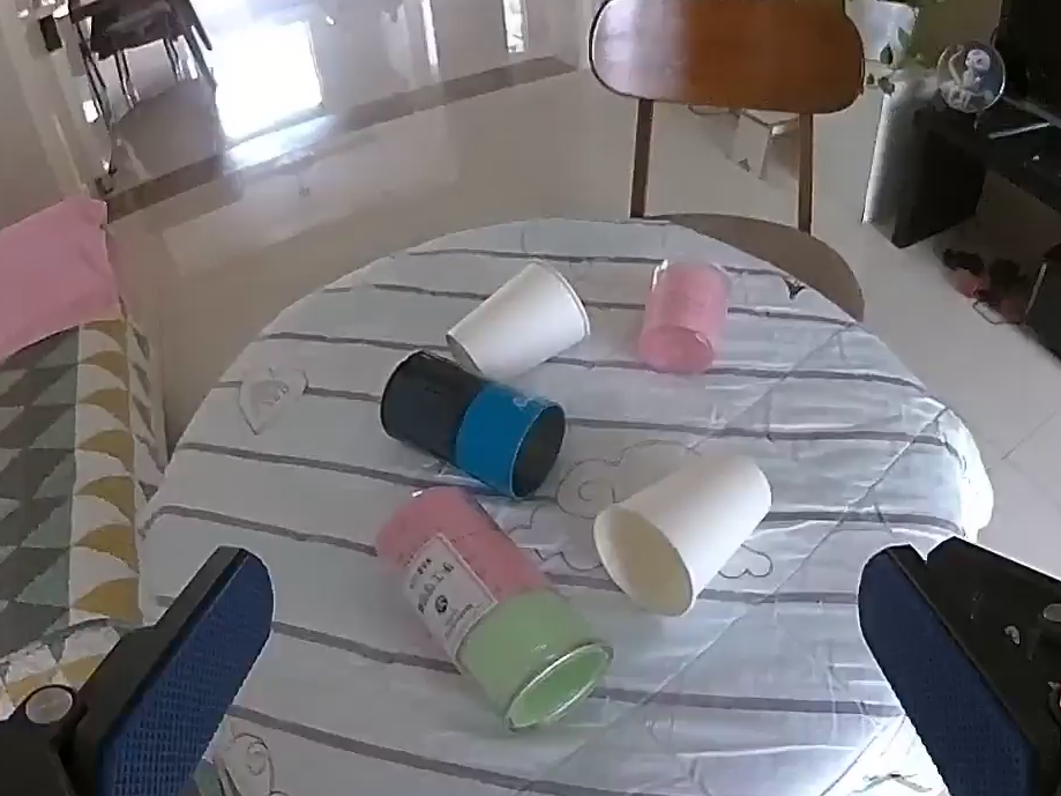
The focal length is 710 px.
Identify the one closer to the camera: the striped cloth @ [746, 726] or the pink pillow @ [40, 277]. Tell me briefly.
It looks like the striped cloth is nearer.

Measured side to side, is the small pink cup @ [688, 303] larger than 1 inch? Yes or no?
Yes

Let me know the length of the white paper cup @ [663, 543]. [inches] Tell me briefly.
It comes to about 3.9 inches.

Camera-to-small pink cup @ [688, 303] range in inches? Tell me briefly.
Maybe 19.7 inches.

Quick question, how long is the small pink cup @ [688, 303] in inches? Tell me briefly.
I'd guess 3.2 inches.

